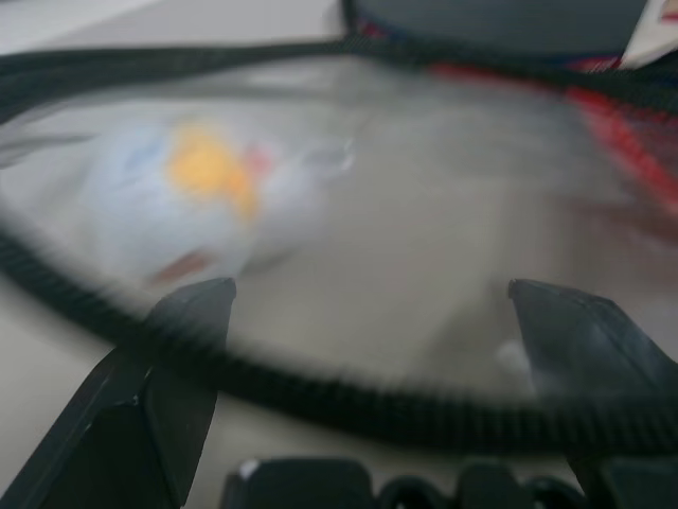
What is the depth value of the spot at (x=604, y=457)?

2.7 inches.

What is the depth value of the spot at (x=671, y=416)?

2.4 inches.

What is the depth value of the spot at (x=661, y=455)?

2.4 inches.

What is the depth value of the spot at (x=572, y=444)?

3.0 inches.

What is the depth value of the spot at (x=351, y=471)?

2.1 inches.

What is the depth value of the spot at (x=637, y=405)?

2.6 inches.

